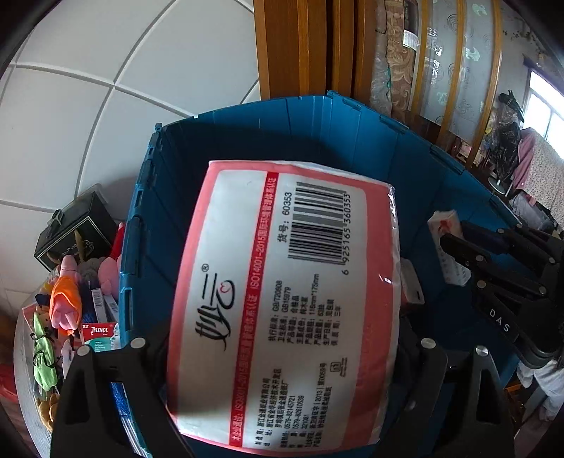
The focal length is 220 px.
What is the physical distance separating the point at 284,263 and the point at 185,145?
0.43 meters

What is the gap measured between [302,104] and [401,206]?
314 mm

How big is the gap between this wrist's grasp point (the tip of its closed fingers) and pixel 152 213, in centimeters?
15.6

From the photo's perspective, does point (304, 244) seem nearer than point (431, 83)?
Yes

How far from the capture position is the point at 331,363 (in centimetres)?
6.6

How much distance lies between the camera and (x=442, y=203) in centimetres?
25.1

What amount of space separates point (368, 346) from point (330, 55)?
2.729 ft

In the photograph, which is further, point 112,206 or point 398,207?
point 112,206

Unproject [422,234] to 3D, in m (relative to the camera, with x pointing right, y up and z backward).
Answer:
(0.233, 0.007, -0.303)

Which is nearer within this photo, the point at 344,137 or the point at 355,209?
the point at 355,209

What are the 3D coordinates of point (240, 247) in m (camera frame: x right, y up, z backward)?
(-0.015, -0.003, -0.077)

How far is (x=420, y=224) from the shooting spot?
30.2 cm

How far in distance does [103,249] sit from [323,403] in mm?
672

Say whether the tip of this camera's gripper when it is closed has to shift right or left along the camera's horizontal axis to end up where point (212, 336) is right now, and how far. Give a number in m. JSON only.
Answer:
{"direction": "left", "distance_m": 0.024}

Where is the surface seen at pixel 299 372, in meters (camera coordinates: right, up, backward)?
(0.006, -0.046, -0.064)

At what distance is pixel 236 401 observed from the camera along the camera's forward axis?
0.193 ft

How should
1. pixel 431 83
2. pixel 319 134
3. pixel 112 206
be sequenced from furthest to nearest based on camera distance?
pixel 431 83, pixel 112 206, pixel 319 134

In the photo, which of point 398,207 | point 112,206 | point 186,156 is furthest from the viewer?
point 112,206

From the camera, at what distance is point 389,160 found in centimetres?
32.8

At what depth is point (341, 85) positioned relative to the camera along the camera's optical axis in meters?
0.62

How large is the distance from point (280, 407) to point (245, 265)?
0.05 metres

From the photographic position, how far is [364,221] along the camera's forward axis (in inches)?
3.31

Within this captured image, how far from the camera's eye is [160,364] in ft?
0.21

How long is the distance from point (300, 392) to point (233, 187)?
8.2 cm

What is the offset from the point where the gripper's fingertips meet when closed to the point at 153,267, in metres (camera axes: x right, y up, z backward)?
(-0.106, 0.011, -0.026)

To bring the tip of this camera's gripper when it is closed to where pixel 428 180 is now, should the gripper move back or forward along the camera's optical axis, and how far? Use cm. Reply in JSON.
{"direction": "forward", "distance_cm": 13.5}

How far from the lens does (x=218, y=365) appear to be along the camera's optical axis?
6.3 cm
